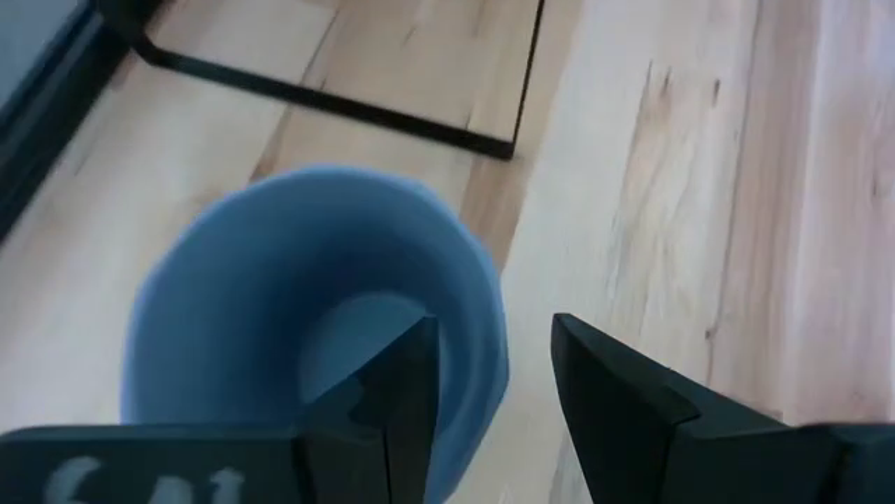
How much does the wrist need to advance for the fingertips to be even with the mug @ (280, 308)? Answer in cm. Around 4.1 cm forward.
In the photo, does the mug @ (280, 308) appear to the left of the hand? Yes.
